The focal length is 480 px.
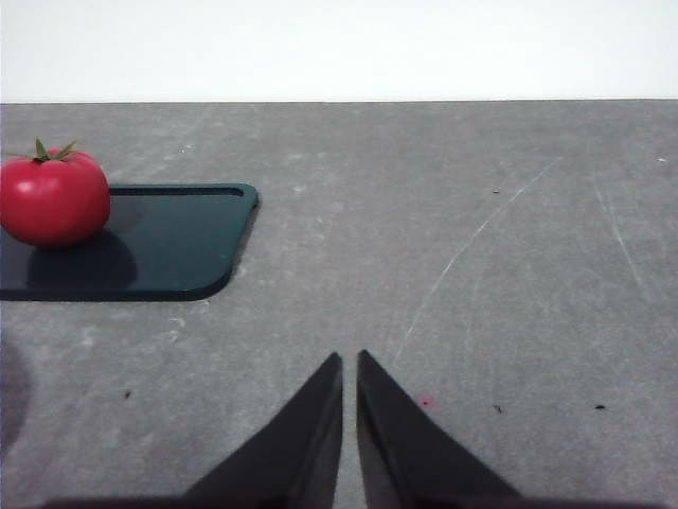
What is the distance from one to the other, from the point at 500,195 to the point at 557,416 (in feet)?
0.804

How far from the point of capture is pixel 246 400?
253 mm

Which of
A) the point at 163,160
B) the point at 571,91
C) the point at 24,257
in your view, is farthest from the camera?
the point at 571,91

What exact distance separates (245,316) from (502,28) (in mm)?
537

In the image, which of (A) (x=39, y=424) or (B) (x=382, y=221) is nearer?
(A) (x=39, y=424)

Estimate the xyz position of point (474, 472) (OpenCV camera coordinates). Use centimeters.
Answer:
(1.9, 3.2, 7.1)

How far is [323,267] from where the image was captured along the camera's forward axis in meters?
0.352

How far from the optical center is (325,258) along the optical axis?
361mm

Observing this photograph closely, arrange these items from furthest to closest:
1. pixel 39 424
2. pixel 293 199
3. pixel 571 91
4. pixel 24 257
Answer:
pixel 571 91 → pixel 293 199 → pixel 24 257 → pixel 39 424

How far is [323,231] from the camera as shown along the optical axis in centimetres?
39.4

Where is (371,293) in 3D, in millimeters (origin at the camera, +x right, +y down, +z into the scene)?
(16, 27, 326)

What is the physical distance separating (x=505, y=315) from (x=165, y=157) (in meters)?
0.398

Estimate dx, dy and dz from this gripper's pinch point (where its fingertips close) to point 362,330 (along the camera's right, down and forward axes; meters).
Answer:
(0.009, 0.018, 0.173)

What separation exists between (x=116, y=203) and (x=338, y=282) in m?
0.232

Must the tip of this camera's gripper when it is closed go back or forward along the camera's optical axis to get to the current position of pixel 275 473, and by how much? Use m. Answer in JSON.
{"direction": "back", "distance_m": 0.052}

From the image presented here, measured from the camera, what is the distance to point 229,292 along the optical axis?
0.329 meters

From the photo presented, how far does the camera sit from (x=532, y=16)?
24.45 inches

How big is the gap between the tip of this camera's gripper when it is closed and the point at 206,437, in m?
0.145

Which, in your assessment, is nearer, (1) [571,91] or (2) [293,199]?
(2) [293,199]

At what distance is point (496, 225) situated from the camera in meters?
0.399

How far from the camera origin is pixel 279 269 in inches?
13.79

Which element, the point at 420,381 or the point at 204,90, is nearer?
the point at 420,381

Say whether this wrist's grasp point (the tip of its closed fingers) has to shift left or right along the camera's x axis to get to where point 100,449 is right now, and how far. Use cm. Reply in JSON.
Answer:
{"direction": "left", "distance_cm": 12.0}

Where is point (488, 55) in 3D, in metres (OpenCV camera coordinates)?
(0.190, -0.266, 0.646)

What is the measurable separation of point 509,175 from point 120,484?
41.4 cm

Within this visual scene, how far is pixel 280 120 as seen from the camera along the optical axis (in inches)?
24.47

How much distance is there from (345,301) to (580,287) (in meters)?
0.161
